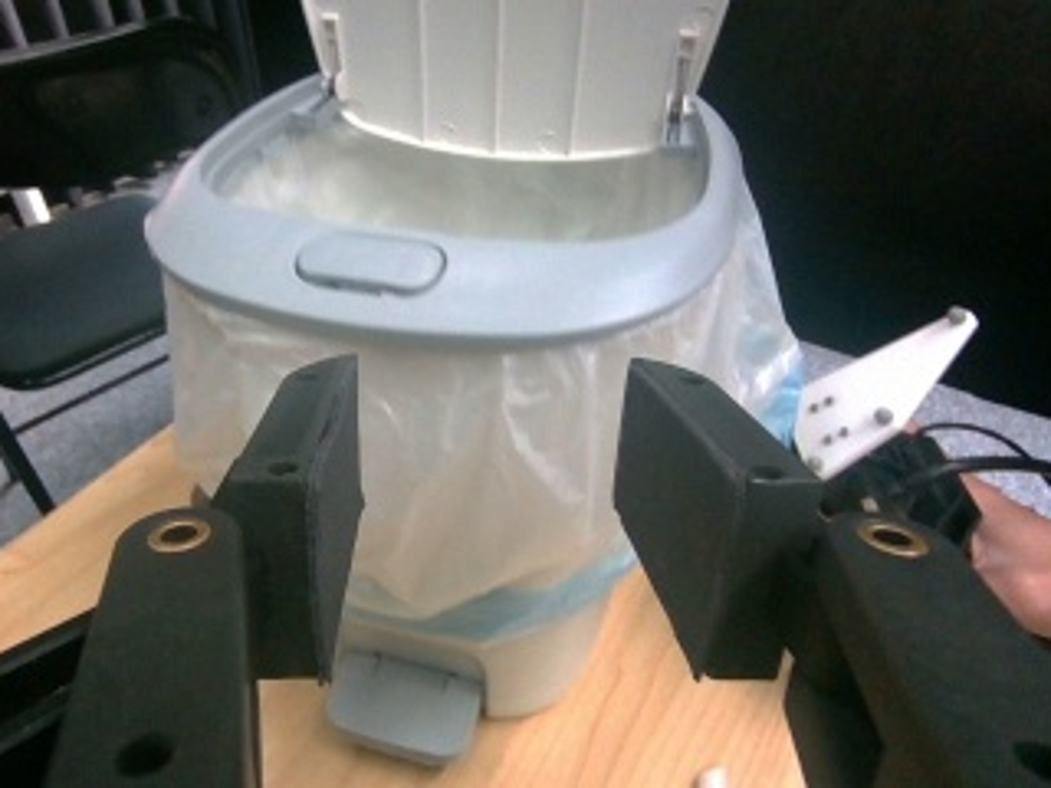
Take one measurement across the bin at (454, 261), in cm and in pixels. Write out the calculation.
True size ≈ 22.3 cm
Edges: (175, 423), (775, 295)
Size in the image = √((775 − 175)² + (423 − 295)²) = 614 px
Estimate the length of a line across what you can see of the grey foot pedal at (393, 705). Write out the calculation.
True size ≈ 6.6 cm
Edges: (336, 689), (475, 729)
Size in the image = √((475 − 336)² + (729 − 689)²) = 145 px
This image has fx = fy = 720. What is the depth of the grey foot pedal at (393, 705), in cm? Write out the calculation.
Distance from the camera = focal length × true size ÷ size in the image = 720 × 6.6 ÷ 145 = 32.8 cm
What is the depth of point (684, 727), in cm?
34.1
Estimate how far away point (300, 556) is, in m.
0.077
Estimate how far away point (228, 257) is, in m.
0.200
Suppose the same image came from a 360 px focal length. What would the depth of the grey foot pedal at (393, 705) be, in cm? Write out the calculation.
Distance from the camera = focal length × true size ÷ size in the image = 360 × 6.6 ÷ 145 = 16.4 cm
